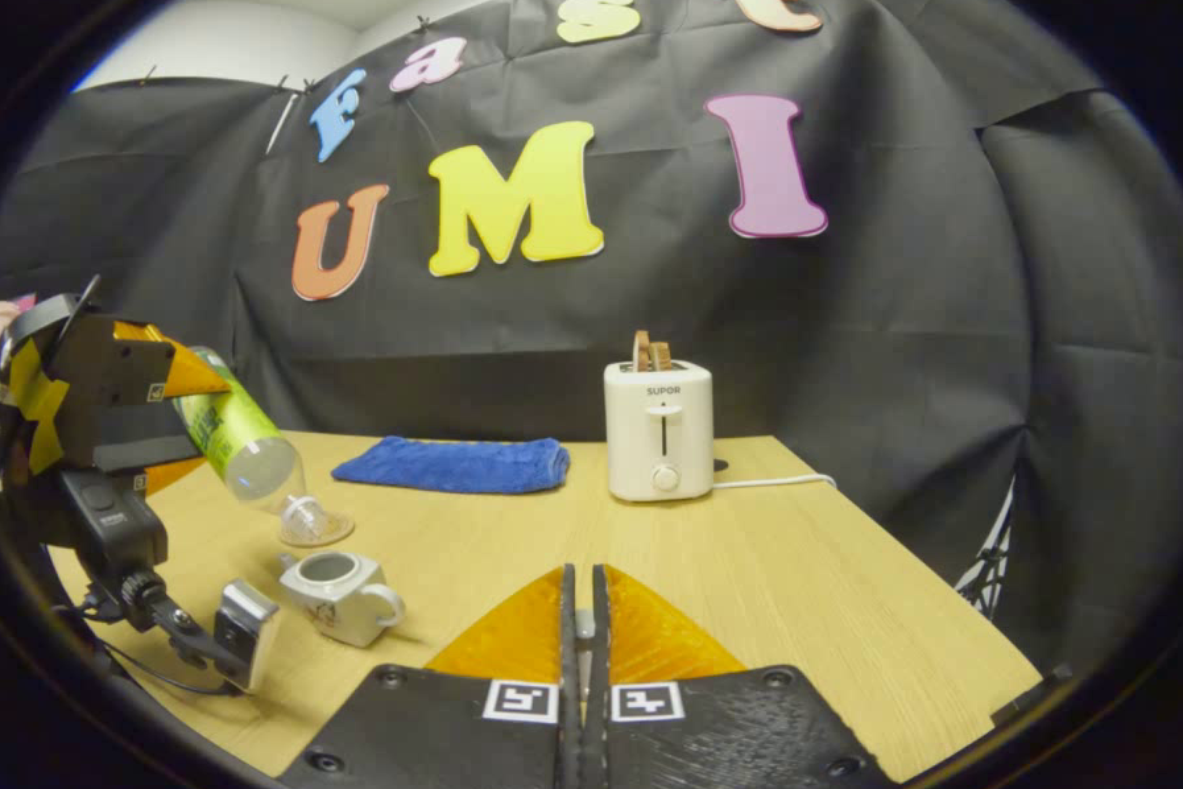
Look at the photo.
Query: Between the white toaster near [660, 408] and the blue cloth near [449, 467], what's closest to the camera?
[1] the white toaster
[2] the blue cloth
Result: [1] the white toaster
